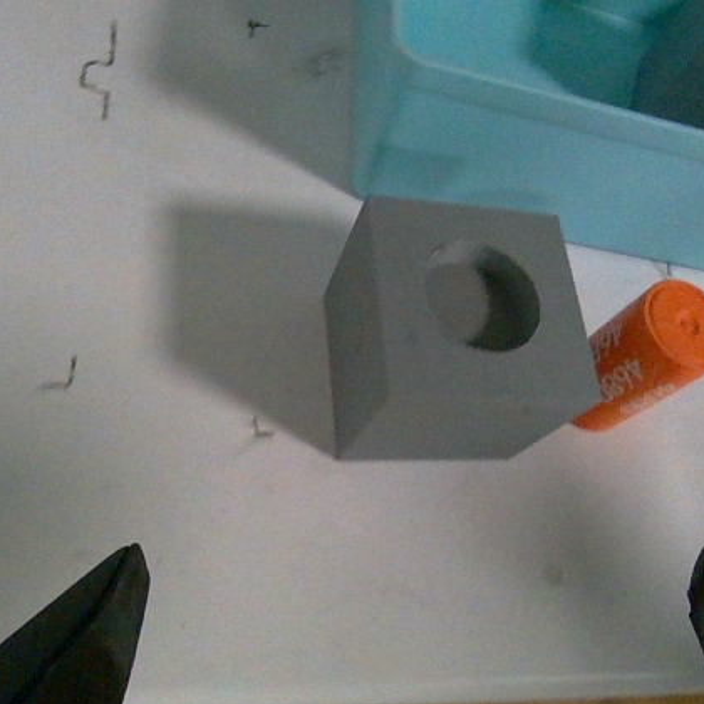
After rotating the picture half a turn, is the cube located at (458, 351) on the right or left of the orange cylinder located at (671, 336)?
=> right
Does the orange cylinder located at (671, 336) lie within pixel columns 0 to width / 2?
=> no
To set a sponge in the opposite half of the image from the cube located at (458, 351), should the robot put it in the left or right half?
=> left
